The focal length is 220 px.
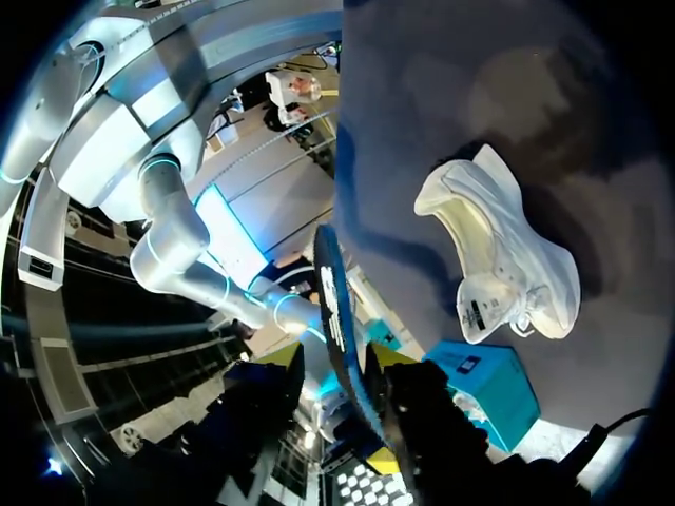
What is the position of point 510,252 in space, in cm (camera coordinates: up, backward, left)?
(0.6, -17.0, -17.2)

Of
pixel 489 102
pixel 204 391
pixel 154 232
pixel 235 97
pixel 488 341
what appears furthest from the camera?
pixel 204 391

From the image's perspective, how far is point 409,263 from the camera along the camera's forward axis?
1.943ft

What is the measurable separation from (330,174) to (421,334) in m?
2.13

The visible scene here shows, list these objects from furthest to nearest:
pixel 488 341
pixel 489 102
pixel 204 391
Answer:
1. pixel 204 391
2. pixel 488 341
3. pixel 489 102

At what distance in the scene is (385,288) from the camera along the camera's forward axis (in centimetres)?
91.6

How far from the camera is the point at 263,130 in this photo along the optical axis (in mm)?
2418

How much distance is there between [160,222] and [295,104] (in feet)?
7.81

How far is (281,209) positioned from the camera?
231.5cm

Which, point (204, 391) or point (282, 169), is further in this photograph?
point (204, 391)

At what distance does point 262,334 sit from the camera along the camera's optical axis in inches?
80.62

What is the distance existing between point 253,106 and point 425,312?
8.327ft

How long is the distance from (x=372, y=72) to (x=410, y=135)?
0.408 ft

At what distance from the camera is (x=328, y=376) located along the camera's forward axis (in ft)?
1.17

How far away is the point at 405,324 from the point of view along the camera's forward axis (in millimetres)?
969

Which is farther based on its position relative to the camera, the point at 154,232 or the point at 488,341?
the point at 488,341

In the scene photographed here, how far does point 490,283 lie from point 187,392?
502.5 cm

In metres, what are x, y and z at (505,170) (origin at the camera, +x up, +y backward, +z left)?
(0.103, -0.189, -0.198)

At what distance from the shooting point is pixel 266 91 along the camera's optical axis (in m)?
1.84

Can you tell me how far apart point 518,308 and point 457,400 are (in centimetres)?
60.9

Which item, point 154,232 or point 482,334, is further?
point 154,232

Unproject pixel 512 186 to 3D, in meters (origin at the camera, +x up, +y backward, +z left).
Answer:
(0.085, -0.191, -0.206)

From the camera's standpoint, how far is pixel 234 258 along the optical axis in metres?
1.80
